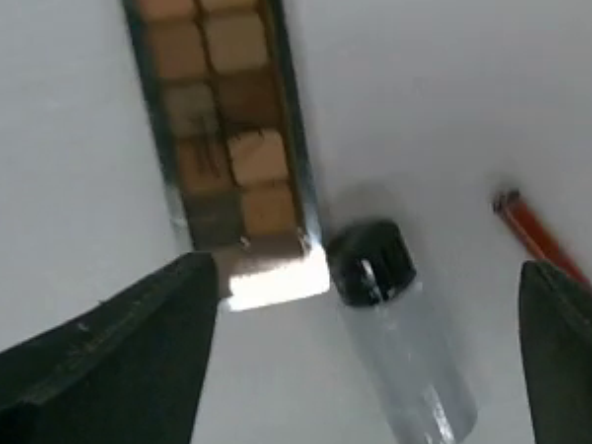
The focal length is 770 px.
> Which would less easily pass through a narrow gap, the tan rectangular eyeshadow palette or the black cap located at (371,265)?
the tan rectangular eyeshadow palette
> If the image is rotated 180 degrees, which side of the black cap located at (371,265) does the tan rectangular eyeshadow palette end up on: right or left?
right
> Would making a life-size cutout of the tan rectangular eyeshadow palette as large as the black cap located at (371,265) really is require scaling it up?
no
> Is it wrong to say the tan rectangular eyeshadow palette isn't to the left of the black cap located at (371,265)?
yes
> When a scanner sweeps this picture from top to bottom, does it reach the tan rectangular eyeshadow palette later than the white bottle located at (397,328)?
no
